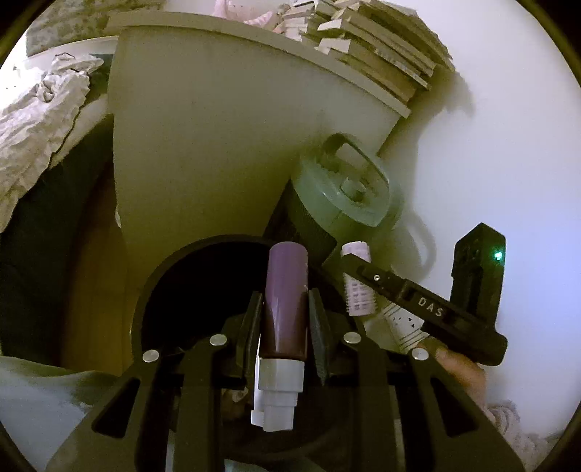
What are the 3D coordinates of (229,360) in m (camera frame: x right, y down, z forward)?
(-0.020, 0.042, 0.070)

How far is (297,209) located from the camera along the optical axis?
1.213 feet

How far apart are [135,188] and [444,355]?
526mm

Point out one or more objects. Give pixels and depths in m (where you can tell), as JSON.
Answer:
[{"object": "white power strip", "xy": [403, 323], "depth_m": 0.422}, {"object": "round black bin", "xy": [160, 276], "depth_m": 0.206}, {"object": "purple bottle", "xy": [287, 269], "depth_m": 0.119}, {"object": "unmade bed", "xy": [36, 120]}, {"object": "pale pink hair roller", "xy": [358, 291], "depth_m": 0.196}, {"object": "pale dresser", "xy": [218, 145], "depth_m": 0.357}]

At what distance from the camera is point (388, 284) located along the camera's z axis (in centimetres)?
15.9

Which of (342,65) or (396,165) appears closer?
(342,65)

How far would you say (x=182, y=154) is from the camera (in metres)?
0.348

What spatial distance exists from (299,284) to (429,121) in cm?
49.5

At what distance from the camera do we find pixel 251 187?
0.448m

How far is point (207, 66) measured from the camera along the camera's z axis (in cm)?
24.2

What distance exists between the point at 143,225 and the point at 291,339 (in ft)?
1.594

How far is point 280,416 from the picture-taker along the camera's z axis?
84mm

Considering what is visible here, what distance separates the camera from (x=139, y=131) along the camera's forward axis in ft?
0.930

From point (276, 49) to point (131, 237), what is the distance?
51.1cm

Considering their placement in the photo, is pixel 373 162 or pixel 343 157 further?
pixel 343 157

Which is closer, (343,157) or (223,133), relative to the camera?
(223,133)

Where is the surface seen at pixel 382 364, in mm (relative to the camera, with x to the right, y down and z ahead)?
(32, 40, 61)

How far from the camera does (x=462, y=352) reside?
4.53 inches
